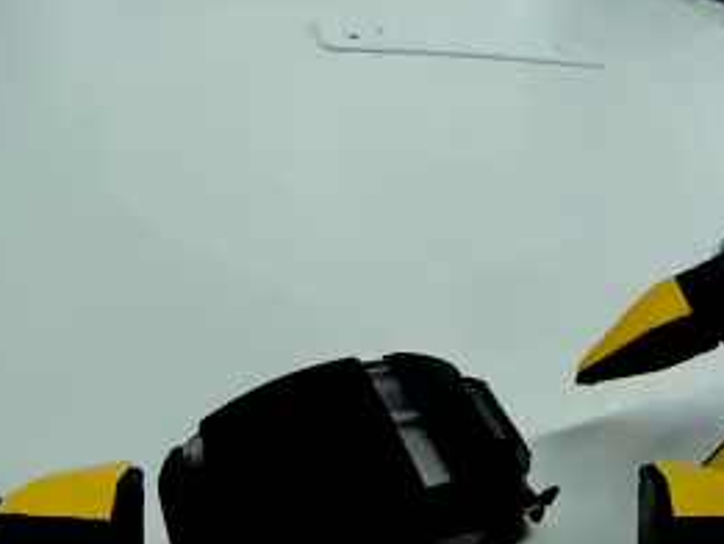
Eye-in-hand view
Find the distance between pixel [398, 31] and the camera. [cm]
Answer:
51.0 cm
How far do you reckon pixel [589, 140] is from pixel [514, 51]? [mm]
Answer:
165 mm
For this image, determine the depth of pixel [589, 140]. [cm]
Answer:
41.1 cm
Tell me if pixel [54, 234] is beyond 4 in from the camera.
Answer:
yes
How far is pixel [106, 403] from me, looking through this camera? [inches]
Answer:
7.6 in
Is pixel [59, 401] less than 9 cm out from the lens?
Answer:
no
